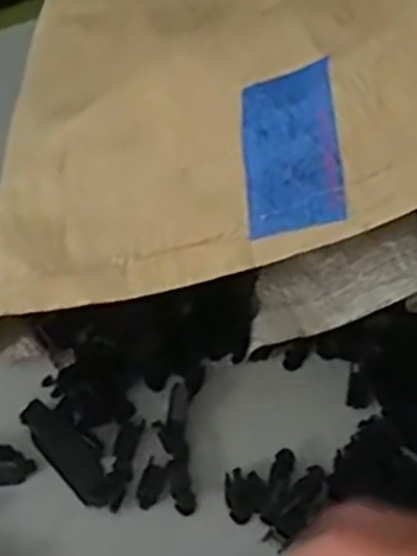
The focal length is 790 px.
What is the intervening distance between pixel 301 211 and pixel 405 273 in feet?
0.296

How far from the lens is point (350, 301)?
18.70 inches

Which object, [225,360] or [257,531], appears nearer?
[257,531]

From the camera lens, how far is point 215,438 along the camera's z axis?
447mm

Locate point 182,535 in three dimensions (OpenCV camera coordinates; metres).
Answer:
(-0.014, 0.136, 0.406)

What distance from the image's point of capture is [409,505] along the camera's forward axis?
1.377 feet

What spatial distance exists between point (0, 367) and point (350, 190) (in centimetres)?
22.9

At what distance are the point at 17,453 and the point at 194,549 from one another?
0.367 ft

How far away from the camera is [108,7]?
26.73 inches

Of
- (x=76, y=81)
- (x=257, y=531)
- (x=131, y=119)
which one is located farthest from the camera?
(x=76, y=81)

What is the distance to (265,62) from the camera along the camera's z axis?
446 millimetres

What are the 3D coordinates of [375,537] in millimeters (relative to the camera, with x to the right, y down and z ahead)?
(60, 94, 285)

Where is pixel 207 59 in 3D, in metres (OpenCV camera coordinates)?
(-0.002, -0.126, 0.470)

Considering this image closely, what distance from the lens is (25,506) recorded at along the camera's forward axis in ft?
1.345

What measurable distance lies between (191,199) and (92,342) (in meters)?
0.107

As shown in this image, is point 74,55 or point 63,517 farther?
point 74,55

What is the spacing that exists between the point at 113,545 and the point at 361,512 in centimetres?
15.0

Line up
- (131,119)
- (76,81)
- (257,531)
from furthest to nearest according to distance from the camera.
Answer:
(76,81) > (131,119) > (257,531)

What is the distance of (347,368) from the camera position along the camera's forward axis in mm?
484

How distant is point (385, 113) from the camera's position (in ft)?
1.322

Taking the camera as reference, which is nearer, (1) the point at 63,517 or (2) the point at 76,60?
(1) the point at 63,517

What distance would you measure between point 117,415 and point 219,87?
194mm

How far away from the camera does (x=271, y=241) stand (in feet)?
1.345
